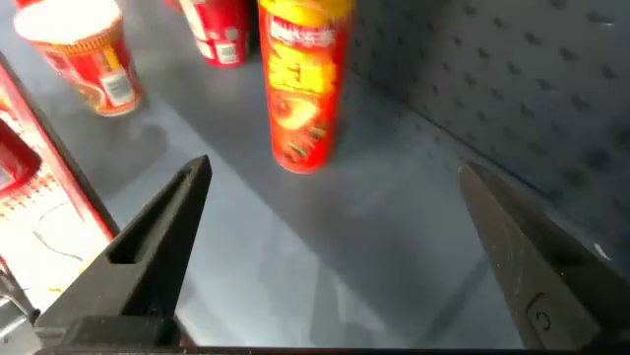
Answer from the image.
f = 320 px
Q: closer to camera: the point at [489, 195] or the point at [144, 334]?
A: the point at [144, 334]
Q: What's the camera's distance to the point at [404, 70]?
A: 37.1 centimeters
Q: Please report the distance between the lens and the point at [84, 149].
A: 35.8 centimeters
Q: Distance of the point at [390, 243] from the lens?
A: 32.1 centimeters
